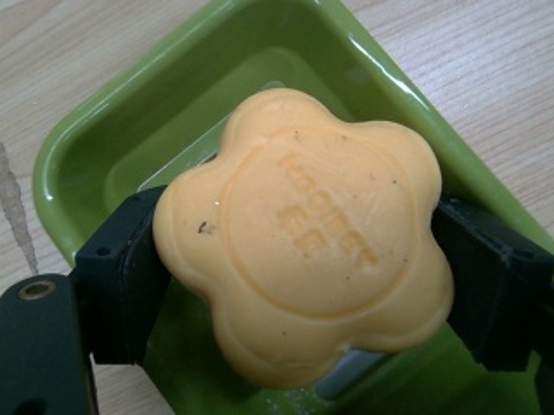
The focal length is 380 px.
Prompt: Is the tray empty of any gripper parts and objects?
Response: No, it isn't

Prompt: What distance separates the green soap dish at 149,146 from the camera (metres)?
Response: 0.118

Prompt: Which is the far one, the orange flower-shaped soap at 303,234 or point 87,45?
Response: point 87,45

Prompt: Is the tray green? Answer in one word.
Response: Yes

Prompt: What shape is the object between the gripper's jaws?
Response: A five-lobed flower

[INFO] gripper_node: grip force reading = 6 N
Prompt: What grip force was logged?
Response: 6 N

